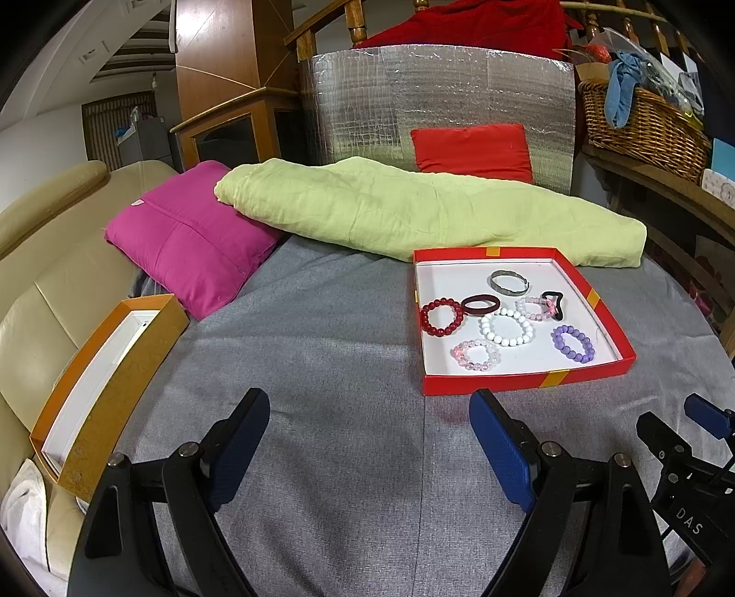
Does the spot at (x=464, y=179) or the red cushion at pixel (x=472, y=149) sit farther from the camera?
The red cushion at pixel (x=472, y=149)
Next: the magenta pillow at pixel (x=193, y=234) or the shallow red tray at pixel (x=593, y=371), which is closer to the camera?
The shallow red tray
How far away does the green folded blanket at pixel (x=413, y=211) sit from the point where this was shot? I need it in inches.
18.7 inches
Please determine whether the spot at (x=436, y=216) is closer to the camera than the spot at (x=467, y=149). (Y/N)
Y
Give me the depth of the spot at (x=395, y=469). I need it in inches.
8.3 inches
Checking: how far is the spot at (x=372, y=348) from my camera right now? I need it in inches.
13.0 inches
